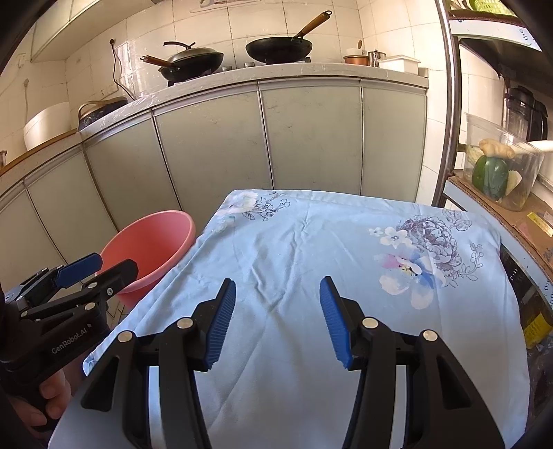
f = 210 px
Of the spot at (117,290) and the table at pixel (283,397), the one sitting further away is the table at pixel (283,397).
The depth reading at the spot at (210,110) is 63.2 cm.
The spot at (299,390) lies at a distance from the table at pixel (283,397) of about 1.5 cm.
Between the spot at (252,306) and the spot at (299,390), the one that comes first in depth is the spot at (299,390).
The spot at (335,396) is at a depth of 13.7 cm.
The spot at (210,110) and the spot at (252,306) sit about 67.2 cm from each other.
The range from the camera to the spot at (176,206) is 81.7 cm.
